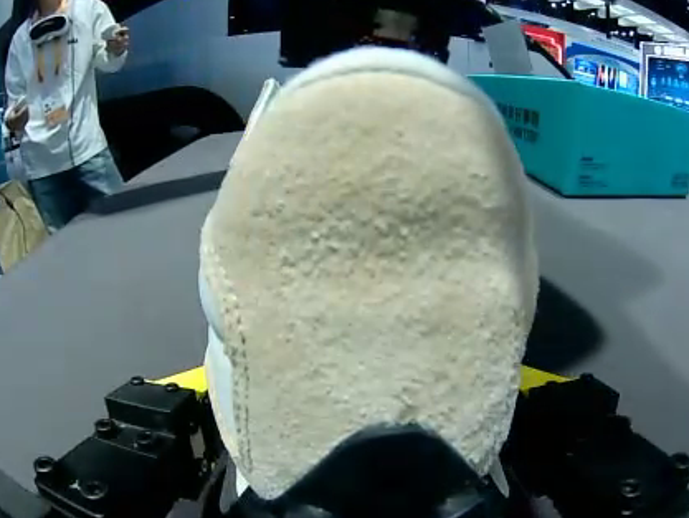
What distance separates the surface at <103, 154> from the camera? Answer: About 104.8 cm.
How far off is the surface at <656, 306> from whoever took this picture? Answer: About 16.6 cm.
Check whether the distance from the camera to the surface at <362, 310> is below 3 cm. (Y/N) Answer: N.
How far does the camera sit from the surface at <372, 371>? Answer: About 5.4 cm.
